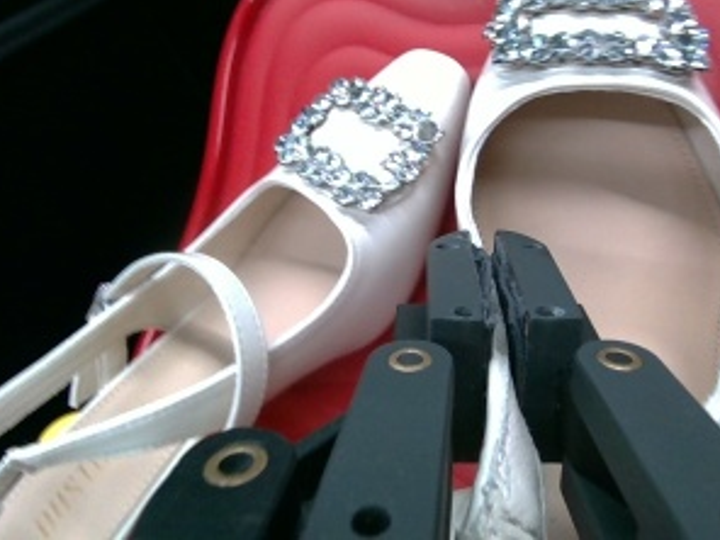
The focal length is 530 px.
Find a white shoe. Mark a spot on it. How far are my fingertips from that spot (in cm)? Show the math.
Where the fingertips would meet: at (480, 278), depth ≈ 11.2 cm
White shoe: at (324, 254), depth ≈ 20.0 cm
Ahead = object depth - fingertip depth = 20.0 - 11.2 = 8.8 cm
Right of the fingertips ≈ -5.2 cm
Down from the fingertips ≈ -0.4 cm
Straight-line distance = sqrt(ahead^2 + right^2 + down^2) = sqrt(8.8^2 + (-5.2)^2 + (-0.4)^2) = 10.2 cm
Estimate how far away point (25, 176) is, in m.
0.919
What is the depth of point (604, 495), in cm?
6.9
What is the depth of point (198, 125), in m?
1.220
